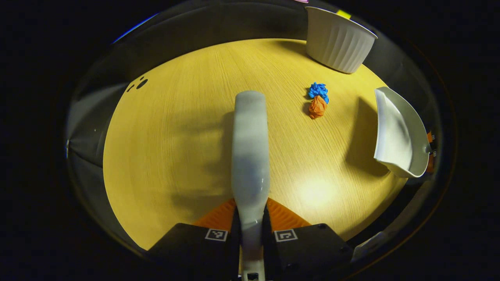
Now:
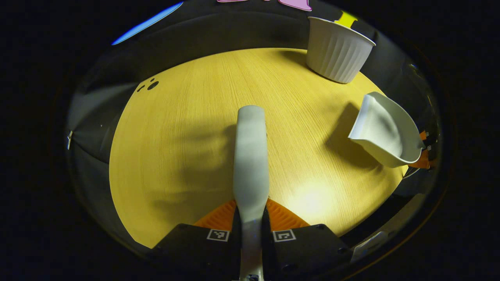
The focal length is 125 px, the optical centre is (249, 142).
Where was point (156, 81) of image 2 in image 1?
[145, 79]
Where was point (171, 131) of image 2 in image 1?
[158, 132]
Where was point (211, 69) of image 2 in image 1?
[203, 61]
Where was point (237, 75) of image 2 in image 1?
[231, 65]
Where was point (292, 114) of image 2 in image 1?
[296, 107]
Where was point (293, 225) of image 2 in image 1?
on the gripper
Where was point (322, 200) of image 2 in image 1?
[333, 207]
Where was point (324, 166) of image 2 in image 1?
[335, 168]
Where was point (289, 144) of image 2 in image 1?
[295, 143]
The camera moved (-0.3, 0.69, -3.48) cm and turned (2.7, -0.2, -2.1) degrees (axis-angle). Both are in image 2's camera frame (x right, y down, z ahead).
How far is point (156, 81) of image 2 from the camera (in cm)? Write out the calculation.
In image 1: (145, 79)
Lens distortion: too large to triangulate
Depth ≈ 31.3 cm
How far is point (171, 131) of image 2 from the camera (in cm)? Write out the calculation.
In image 1: (158, 132)
Lens distortion: too large to triangulate
Depth ≈ 20.7 cm
